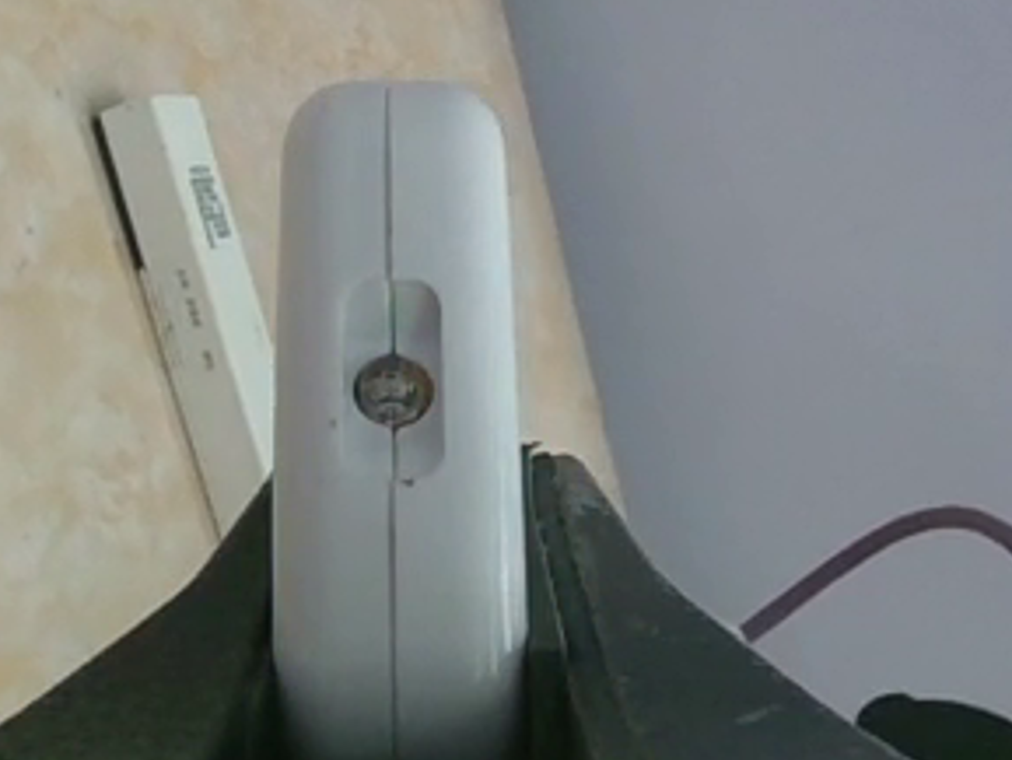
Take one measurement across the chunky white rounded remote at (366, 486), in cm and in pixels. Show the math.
True span: about 1.7 cm
Opposite edges: (274, 486), (520, 486)
Apparent span = 520 - 274 = 246 px
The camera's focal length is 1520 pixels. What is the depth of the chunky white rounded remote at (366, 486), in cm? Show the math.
Distance = focal length * true span / apparent span = 1520 * 1.7 / 246 = 10.5 cm
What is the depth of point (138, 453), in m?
0.457
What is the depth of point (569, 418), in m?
0.829
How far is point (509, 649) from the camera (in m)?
0.101
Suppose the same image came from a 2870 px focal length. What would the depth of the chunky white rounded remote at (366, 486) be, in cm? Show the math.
Distance = focal length * true span / apparent span = 2870 * 1.7 / 246 = 19.8 cm
